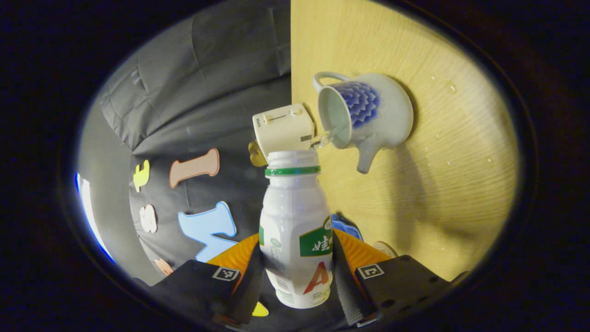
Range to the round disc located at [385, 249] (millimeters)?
197mm
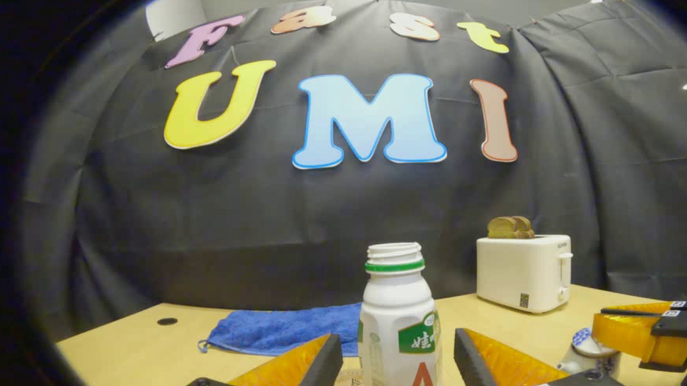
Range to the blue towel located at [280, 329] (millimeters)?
379mm
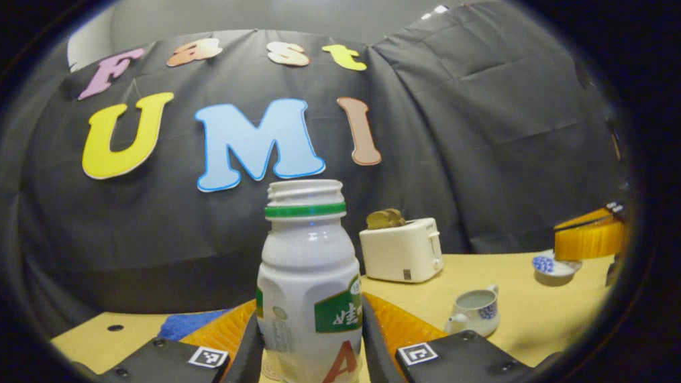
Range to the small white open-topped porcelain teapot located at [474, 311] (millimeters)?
185mm
